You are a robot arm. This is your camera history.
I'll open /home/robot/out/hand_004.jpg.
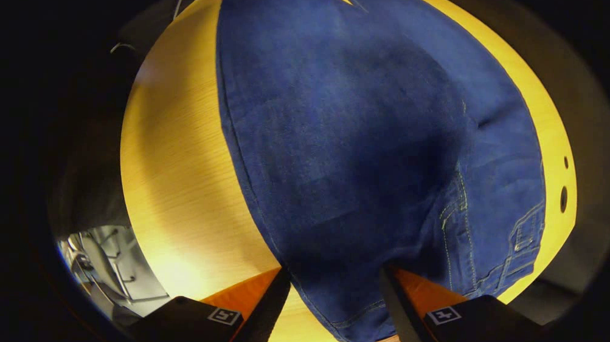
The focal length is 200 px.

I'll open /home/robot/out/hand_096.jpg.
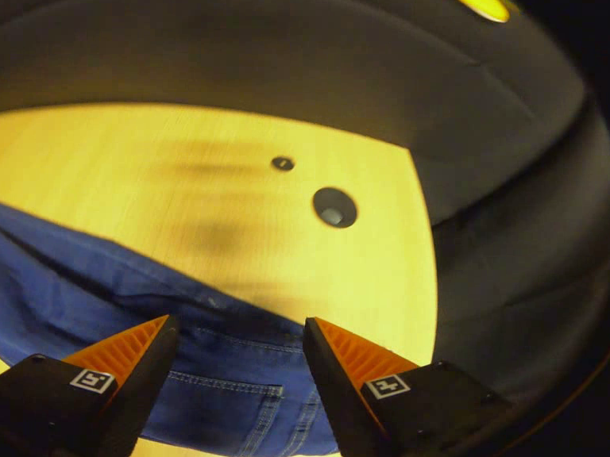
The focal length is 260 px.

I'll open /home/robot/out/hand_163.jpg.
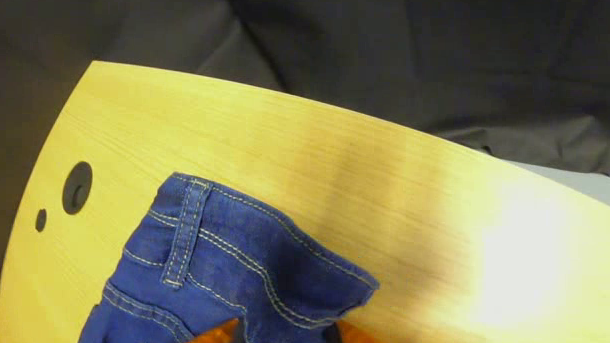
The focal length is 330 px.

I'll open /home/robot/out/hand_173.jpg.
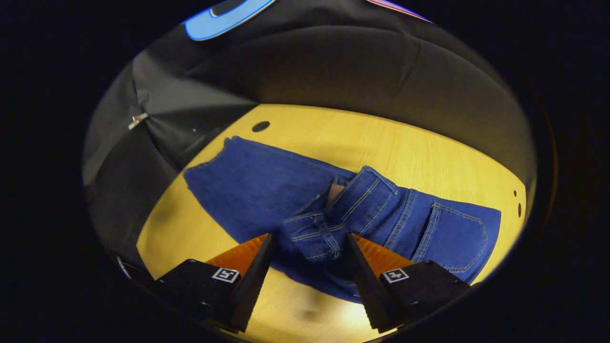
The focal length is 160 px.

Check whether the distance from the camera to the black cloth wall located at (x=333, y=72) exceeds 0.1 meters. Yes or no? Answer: Yes
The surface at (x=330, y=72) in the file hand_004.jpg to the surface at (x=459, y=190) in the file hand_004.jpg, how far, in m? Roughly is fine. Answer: 0.15
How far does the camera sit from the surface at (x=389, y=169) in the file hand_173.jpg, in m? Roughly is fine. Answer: 0.24
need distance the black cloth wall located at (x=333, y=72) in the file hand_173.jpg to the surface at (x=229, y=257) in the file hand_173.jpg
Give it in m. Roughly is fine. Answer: 0.36
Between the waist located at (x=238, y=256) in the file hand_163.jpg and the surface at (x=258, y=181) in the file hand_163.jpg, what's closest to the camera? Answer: waist located at (x=238, y=256) in the file hand_163.jpg
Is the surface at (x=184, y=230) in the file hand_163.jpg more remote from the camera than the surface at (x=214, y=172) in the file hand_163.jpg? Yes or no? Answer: No
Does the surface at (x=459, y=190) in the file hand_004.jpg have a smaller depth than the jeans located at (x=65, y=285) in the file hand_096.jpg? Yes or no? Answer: Yes
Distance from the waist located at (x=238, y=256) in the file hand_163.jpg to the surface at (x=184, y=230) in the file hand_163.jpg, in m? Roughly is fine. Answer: 0.03
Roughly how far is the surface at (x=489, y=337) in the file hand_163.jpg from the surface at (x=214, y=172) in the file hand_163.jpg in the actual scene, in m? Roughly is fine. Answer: 0.18
